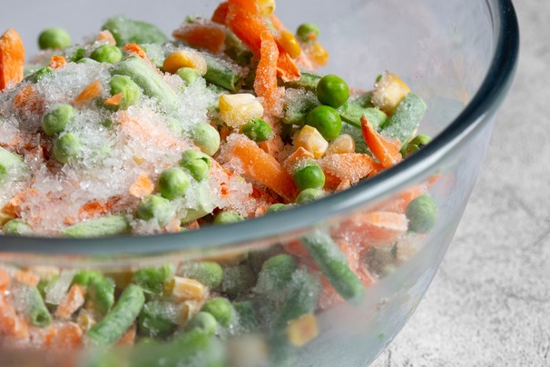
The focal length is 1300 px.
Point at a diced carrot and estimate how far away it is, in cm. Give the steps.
Pixel: (263, 168)
Edges: (234, 142), (295, 195)
Apparent size = sqrt((295 - 234)^2 + (195 - 142)^2) = 81 px
Physical size ≈ 2.3 cm
Depth = focal length * physical size / apparent size = 1300 * 2.3 / 81 = 36.9 cm
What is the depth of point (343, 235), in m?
0.309
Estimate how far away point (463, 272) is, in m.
0.439
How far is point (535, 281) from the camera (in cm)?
43.2
